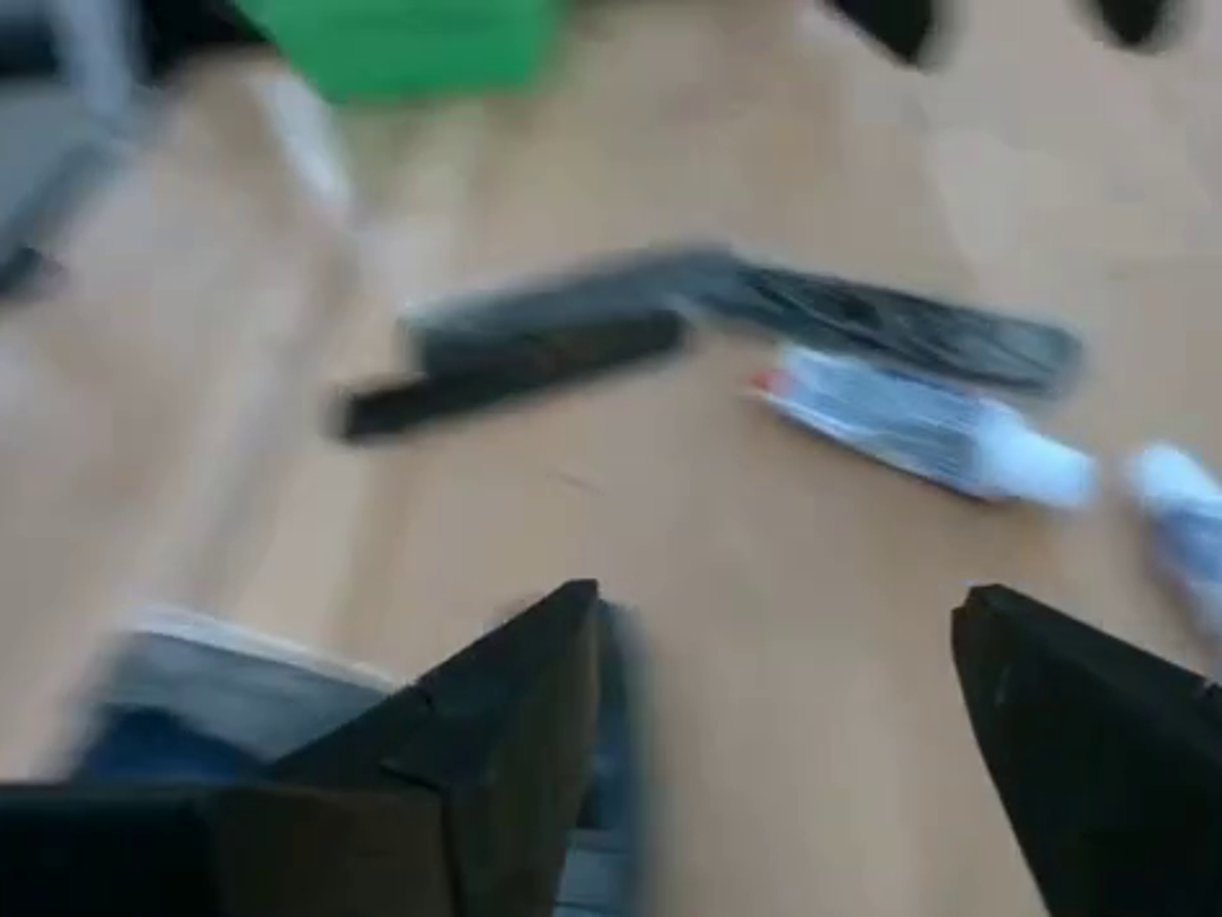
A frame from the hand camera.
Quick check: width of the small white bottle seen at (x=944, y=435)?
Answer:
It's about 26 mm across.
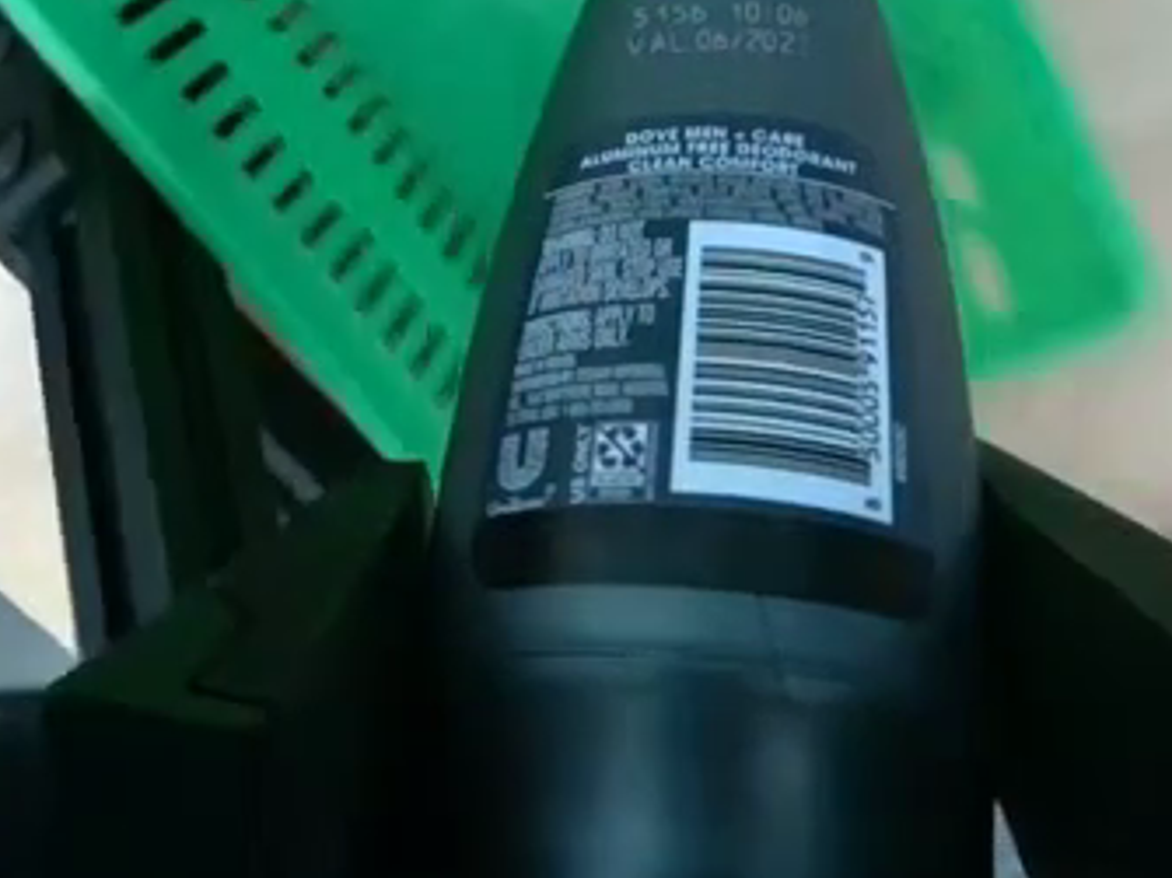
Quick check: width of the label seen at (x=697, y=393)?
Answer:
It's about 27 mm across.
